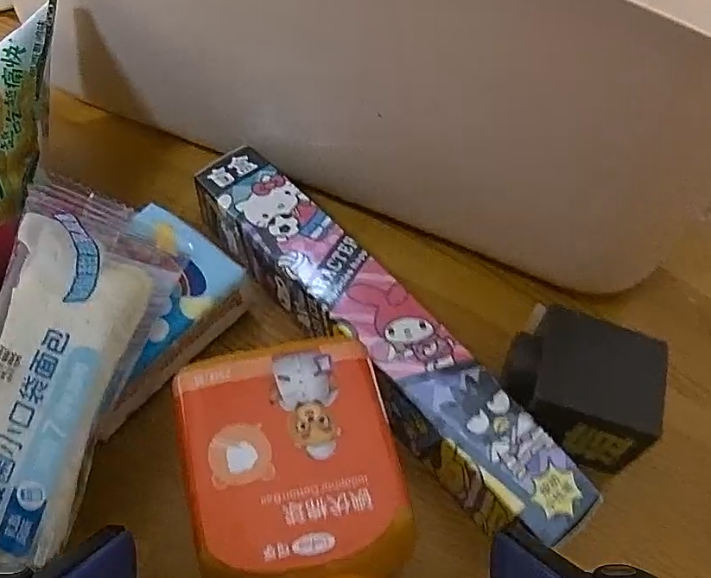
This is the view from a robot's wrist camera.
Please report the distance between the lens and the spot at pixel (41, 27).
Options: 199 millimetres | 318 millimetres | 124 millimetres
199 millimetres
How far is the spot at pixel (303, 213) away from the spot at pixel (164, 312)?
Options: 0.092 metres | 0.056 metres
0.056 metres
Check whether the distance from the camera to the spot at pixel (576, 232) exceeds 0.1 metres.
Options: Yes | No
Yes
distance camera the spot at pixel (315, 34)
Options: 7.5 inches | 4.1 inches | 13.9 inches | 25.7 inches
7.5 inches
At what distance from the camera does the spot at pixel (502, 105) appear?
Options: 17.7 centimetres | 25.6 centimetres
17.7 centimetres
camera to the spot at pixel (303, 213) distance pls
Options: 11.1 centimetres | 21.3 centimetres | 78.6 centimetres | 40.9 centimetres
21.3 centimetres
